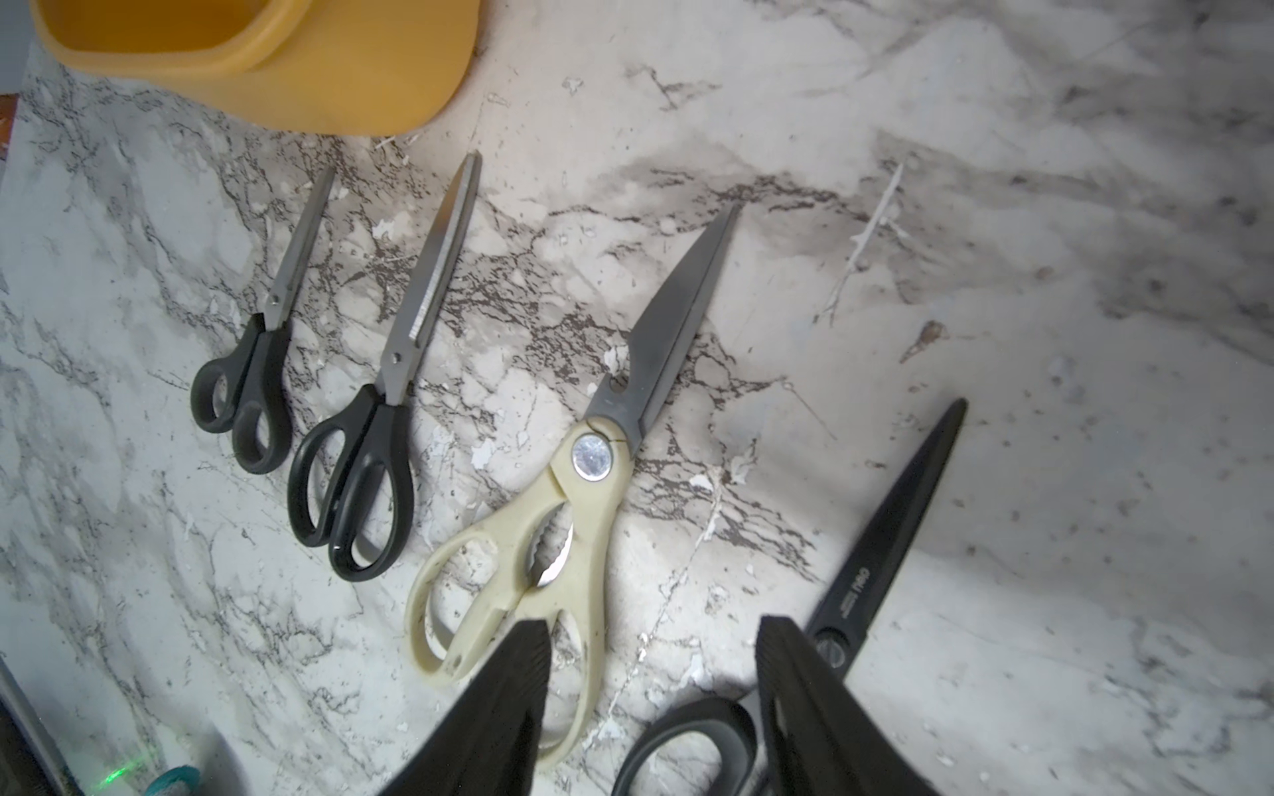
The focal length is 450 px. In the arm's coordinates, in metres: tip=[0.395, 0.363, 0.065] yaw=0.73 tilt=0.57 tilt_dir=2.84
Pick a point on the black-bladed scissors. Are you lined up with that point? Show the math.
Black-bladed scissors: at (727, 720)
Going straight down, the gripper lands at: (690, 567)
Error right in the image ≈ 0.013 m
Error up in the image ≈ -0.040 m
Image right, in the arm's axes = (cos(yaw), sin(yaw)) = (cos(0.73), sin(0.73)) = (0.745, 0.667)
Image up, in the arm's axes = (-sin(yaw), cos(yaw)) = (-0.667, 0.745)
Move = error right · image right + error up · image up = 0.013 · (0.745, 0.667) + (-0.040) · (-0.667, 0.745) = (0.036, -0.021) m
New position = tip + move = (0.395, 0.363) + (0.036, -0.021) = (0.431, 0.342) m
Distance to move = √(0.036² + (-0.021)²) = 0.042 m
Lined up (within 0.02 m)? 0.042 ≥ 0.02, so no
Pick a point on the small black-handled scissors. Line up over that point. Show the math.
Small black-handled scissors: at (249, 371)
Going straight down, the gripper lands at: (690, 567)
Error right in the image ≈ -0.202 m
Error up in the image ≈ 0.062 m
Image right, in the arm's axes = (cos(yaw), sin(yaw)) = (cos(0.73), sin(0.73)) = (0.745, 0.667)
Image up, in the arm's axes = (-sin(yaw), cos(yaw)) = (-0.667, 0.745)
Move = error right · image right + error up · image up = -0.202 · (0.745, 0.667) + 0.062 · (-0.667, 0.745) = (-0.192, -0.089) m
New position = tip + move = (0.395, 0.363) + (-0.192, -0.089) = (0.203, 0.274) m
Distance to move = √((-0.192)² + (-0.089)²) = 0.212 m
Lined up already (within 0.02 m)? 0.212 ≥ 0.02, so no
